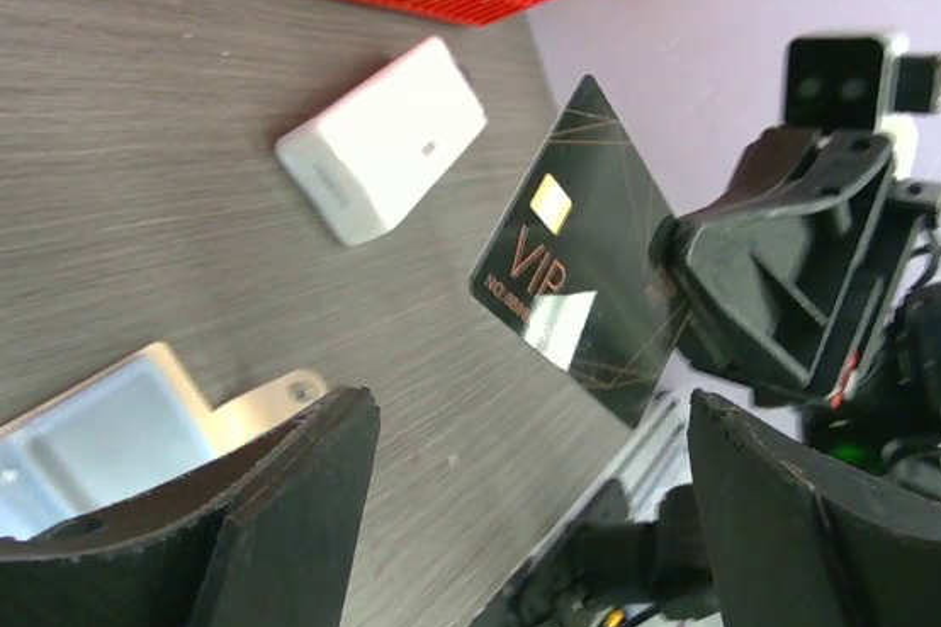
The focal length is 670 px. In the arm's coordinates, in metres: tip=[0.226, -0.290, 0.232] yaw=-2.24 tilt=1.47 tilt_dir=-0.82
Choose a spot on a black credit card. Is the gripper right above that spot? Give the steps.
Black credit card: at (564, 272)
Spot straight below the gripper: (67, 528)
Offset right in the image ≈ -0.010 m (as if seen from straight overhead; perspective puts the point's pixel right of the landing spot)
Offset up in the image ≈ 0.024 m
Image right, in the arm's axes = (cos(yaw), sin(yaw)) = (cos(-2.24), sin(-2.24)) = (-0.620, -0.784)
Image up, in the arm's axes = (-sin(yaw), cos(yaw)) = (0.784, -0.620)
Move = offset right × image right + offset up × image up = -0.010 × (-0.620, -0.784) + 0.024 × (0.784, -0.620) = (0.025, -0.007) m
New position = tip + move = (0.226, -0.290) + (0.025, -0.007) = (0.251, -0.297) m
Distance to move = √(0.025² + (-0.007)²) = 0.026 m
Lined up (within 0.02 m)? 0.026 ≥ 0.02, so no
